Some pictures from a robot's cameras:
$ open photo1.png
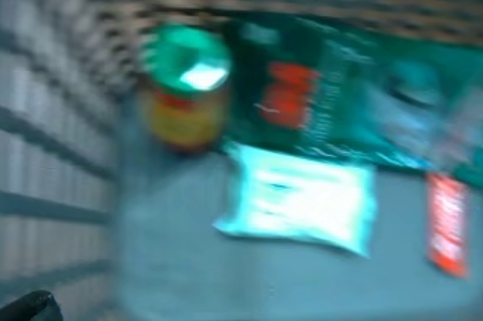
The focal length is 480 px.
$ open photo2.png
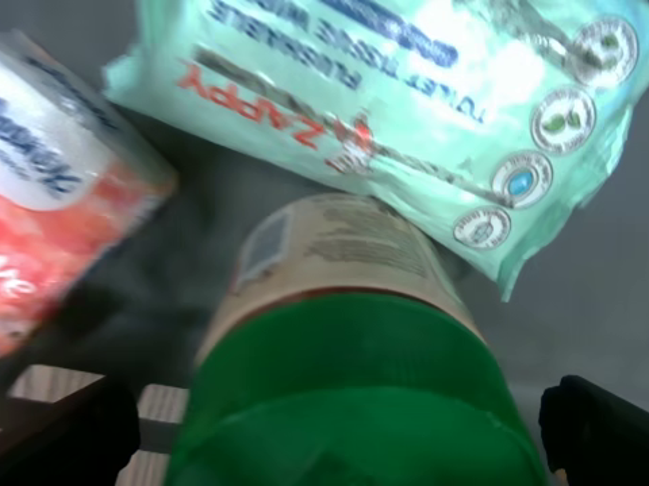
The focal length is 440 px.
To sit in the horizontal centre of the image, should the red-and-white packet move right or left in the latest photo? Right
